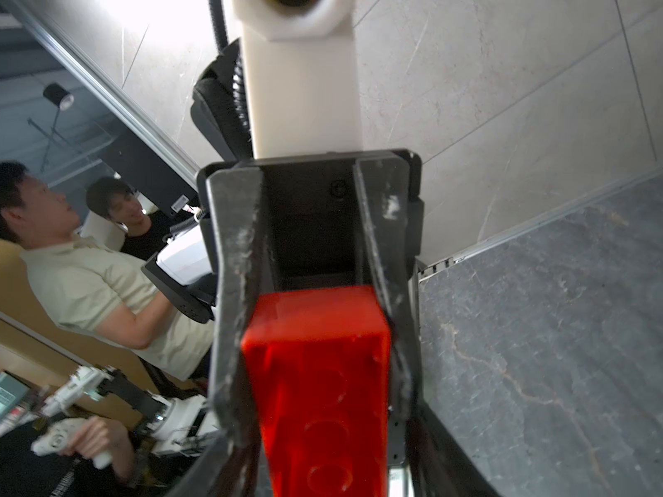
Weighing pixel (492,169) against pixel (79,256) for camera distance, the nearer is pixel (492,169).
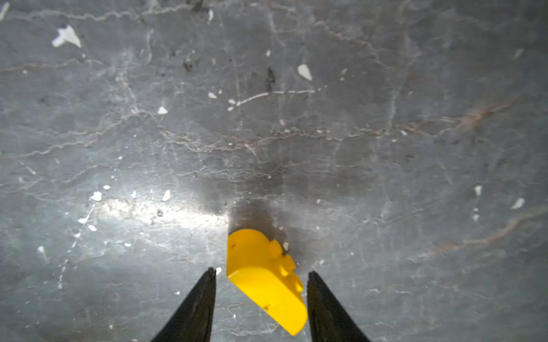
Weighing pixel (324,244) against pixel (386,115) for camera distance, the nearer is pixel (386,115).
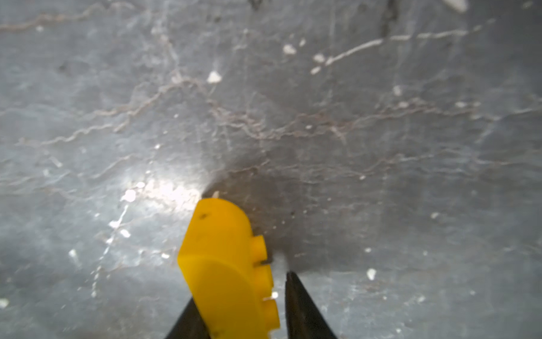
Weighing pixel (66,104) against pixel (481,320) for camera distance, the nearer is pixel (66,104).
